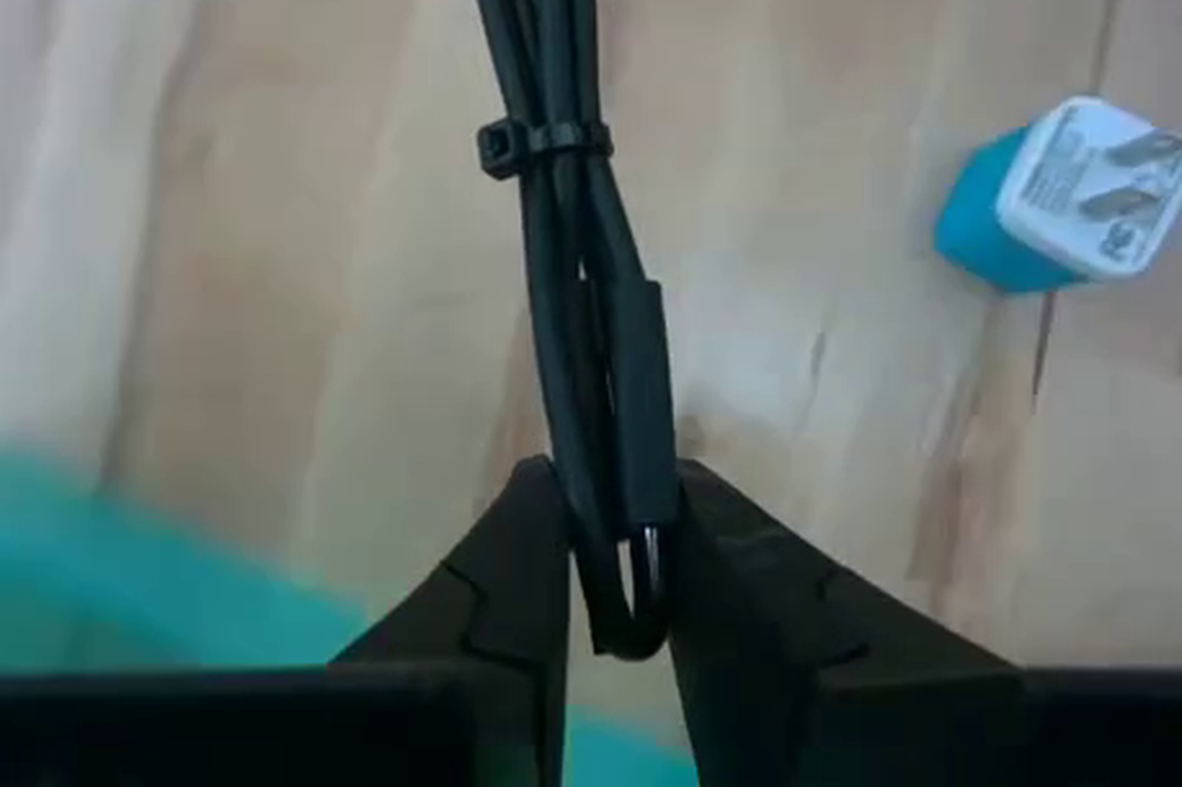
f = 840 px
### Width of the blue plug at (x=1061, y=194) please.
About 3.9 cm across.

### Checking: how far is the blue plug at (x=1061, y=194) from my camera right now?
Somewhere near 15.3 cm.

